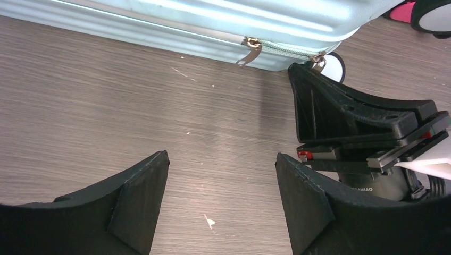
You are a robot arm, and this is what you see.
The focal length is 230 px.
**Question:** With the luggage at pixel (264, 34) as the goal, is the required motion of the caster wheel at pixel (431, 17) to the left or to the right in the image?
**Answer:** left

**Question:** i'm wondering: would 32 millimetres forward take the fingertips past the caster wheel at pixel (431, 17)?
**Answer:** no

